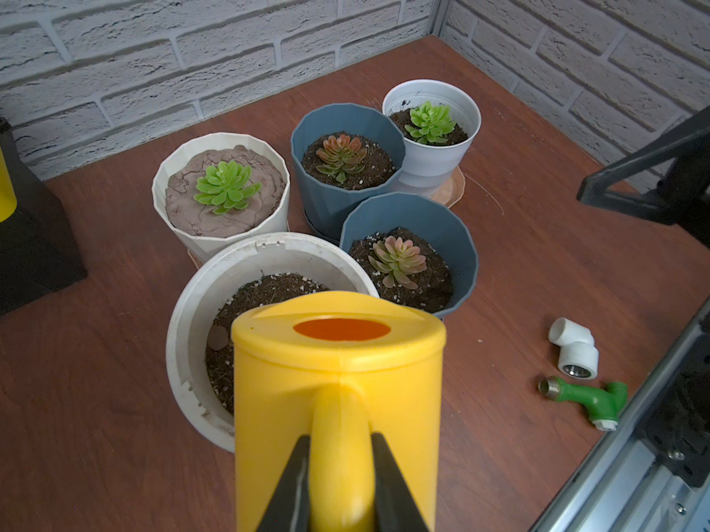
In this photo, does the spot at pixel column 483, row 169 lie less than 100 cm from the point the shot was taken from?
Yes
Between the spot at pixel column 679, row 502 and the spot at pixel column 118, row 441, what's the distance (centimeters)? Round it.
61 cm
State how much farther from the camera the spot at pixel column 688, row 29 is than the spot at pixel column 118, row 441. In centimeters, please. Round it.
17 cm
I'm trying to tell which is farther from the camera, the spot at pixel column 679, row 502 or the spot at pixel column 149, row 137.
The spot at pixel column 149, row 137
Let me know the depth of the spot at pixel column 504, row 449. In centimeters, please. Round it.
34 cm
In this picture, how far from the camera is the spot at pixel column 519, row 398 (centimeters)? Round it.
37 cm
